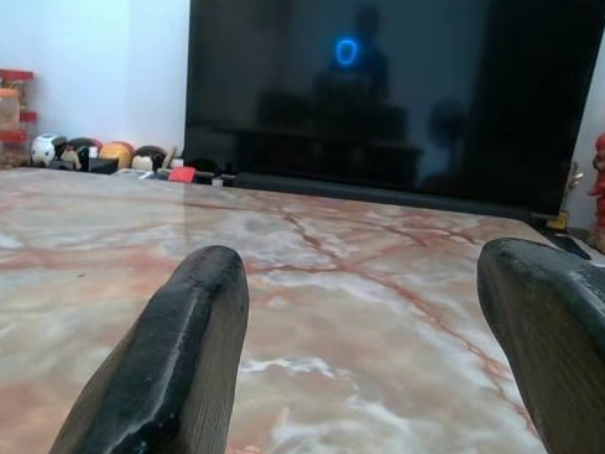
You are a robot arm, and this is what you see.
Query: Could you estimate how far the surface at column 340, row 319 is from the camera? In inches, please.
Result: It's 16.3 inches away.
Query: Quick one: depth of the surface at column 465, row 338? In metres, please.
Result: About 0.398 metres from the camera.
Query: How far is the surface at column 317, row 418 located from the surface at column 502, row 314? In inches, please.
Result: It comes to 8.7 inches.
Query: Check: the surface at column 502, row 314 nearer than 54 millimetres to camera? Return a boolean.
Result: False
